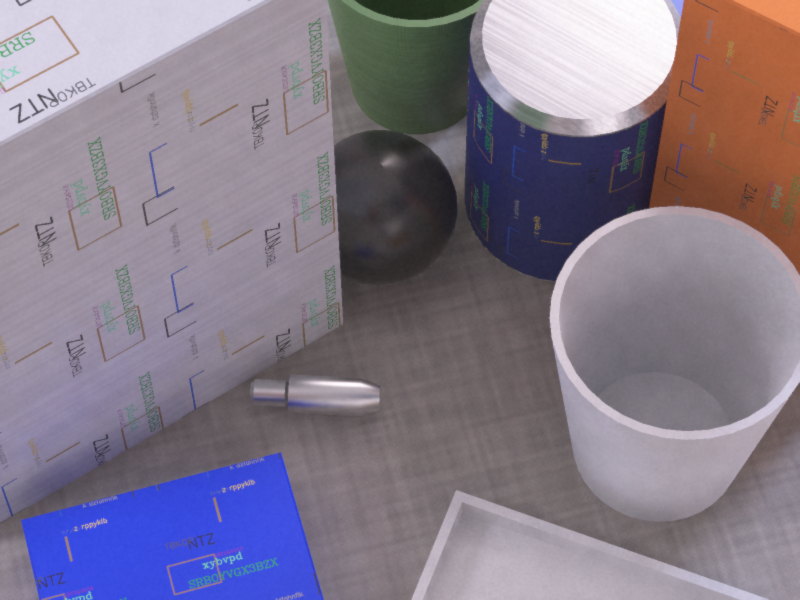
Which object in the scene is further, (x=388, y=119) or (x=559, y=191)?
(x=388, y=119)

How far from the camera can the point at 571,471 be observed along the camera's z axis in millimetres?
881

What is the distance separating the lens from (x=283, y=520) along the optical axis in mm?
843

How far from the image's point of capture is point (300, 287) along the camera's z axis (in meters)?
0.865

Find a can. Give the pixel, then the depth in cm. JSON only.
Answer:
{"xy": [563, 121], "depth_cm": 82.2}

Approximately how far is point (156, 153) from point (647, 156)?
195 mm

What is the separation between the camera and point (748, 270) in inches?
32.64

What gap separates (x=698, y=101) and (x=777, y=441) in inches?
5.66

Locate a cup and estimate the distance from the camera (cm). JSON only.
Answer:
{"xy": [673, 355], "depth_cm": 88.5}

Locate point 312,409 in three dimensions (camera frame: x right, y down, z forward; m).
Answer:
(-0.031, 0.039, 0.883)

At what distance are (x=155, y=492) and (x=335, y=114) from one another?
0.183 metres

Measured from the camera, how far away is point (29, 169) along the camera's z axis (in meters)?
0.706

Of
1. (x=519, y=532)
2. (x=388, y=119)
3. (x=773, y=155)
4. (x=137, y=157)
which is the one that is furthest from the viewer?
(x=388, y=119)

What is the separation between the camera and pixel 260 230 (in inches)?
32.09

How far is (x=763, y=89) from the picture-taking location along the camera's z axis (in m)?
0.784

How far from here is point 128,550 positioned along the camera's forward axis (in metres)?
0.838

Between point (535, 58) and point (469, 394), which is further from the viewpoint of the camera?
point (469, 394)

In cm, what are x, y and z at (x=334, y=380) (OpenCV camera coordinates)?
(-2.3, 2.9, 88.3)

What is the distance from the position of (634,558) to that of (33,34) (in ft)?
0.946
